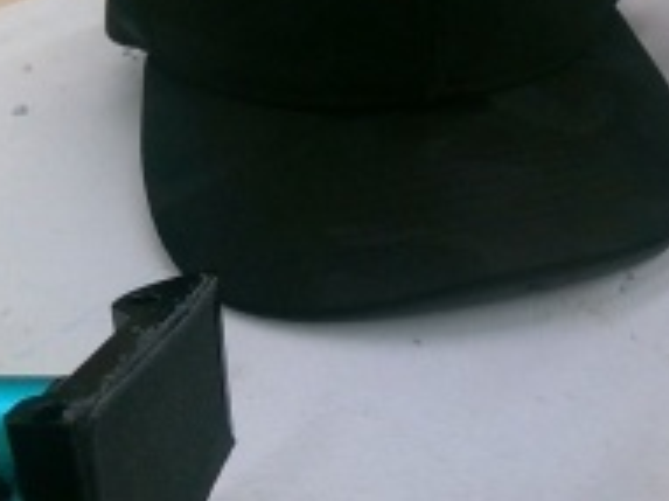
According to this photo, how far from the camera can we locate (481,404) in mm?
179

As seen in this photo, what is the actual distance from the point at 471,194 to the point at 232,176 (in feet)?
0.243

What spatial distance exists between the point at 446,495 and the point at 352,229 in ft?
0.287

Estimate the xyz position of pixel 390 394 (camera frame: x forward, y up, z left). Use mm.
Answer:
(185, -35, -14)

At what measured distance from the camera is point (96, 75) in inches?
13.00

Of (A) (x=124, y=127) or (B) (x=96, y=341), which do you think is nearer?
(B) (x=96, y=341)

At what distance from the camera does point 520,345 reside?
19.3 cm

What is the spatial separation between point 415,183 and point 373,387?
0.239ft

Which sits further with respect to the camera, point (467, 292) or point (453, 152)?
point (453, 152)

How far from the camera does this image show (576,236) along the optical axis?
0.702ft

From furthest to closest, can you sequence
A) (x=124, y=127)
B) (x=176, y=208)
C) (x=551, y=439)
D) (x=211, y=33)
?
(x=124, y=127), (x=211, y=33), (x=176, y=208), (x=551, y=439)

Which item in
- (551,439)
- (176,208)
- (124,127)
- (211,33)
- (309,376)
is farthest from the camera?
(124,127)

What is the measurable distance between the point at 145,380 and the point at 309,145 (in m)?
0.176

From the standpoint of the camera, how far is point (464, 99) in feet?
0.847

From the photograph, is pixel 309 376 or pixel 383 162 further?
pixel 383 162

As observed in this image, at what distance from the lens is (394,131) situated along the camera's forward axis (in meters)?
0.251

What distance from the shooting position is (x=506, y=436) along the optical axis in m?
0.171

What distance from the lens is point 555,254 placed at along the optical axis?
8.26 inches

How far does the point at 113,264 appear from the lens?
0.234m

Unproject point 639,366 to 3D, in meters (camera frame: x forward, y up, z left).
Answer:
(0.183, -0.029, -0.077)

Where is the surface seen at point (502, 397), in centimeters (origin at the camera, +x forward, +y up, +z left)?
(18.0, -3.6, -4.1)

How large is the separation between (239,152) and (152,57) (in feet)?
0.208

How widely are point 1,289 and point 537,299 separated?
5.99 inches
